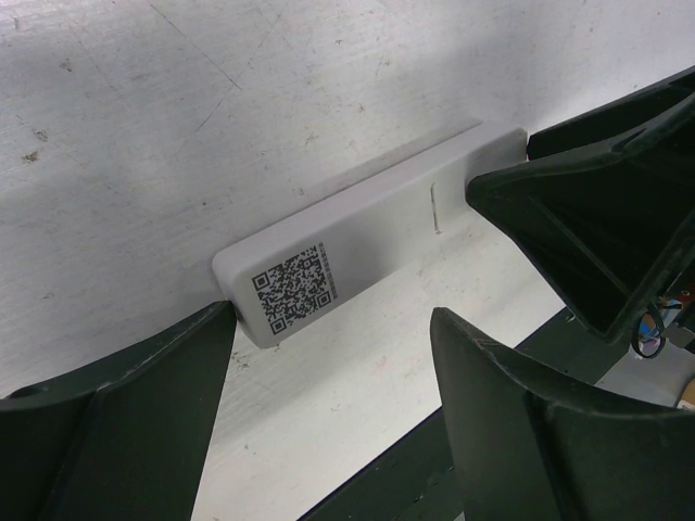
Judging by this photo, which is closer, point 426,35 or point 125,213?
point 125,213

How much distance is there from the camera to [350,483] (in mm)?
249

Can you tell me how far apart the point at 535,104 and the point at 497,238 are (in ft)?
0.242

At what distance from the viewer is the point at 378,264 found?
168mm

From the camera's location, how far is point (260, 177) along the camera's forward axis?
0.495ft

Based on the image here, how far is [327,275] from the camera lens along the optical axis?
0.155 m

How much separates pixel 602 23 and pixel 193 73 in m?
0.225

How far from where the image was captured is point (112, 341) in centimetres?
14.1

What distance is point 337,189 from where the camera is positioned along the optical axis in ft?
0.560

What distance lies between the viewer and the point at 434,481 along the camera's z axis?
30.4 cm

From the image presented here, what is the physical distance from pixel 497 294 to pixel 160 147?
213 mm

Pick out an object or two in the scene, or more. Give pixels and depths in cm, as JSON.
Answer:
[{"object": "remote", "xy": [359, 233], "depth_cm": 15.8}]

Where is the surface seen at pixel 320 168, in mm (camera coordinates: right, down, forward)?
(-9, -37, 163)

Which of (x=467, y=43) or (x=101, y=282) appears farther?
(x=467, y=43)

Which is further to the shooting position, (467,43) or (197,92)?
(467,43)

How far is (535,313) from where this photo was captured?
304 millimetres

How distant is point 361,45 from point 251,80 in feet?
0.148

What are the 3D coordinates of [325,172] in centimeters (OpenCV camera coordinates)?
(-0.8, -3.6, 16.5)
